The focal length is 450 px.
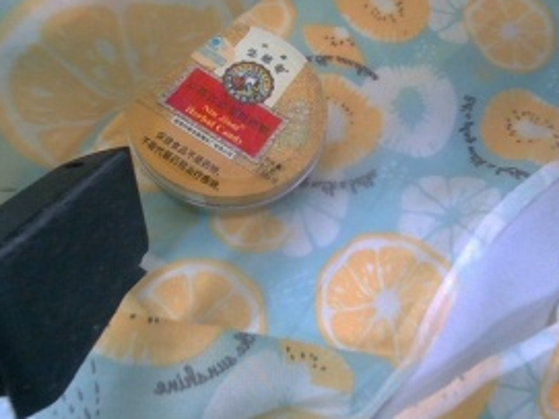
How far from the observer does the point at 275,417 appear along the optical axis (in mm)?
122

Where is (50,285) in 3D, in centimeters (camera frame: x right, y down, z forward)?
(-3.3, 1.1, 6.8)

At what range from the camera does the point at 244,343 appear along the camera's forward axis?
0.406 feet

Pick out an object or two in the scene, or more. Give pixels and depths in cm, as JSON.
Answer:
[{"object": "orange-slice bag", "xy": [428, 271], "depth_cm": 16.5}]

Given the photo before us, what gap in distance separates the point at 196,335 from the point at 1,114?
0.378ft

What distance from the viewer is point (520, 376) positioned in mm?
156

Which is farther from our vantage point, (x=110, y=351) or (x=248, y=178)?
(x=248, y=178)

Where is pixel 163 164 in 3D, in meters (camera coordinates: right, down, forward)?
(-0.037, -0.015, 0.149)

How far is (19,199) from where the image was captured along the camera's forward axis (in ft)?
0.241

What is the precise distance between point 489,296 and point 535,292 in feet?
0.066

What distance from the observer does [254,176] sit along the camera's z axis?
151mm

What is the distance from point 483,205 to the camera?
174 millimetres

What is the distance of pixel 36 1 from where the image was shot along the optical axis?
0.602 feet

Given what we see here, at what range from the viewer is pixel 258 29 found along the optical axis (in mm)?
170

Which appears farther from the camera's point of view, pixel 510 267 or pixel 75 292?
pixel 510 267

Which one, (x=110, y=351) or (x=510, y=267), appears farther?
(x=510, y=267)

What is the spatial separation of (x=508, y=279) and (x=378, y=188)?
0.206 ft

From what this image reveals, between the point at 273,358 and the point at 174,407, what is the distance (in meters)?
0.028
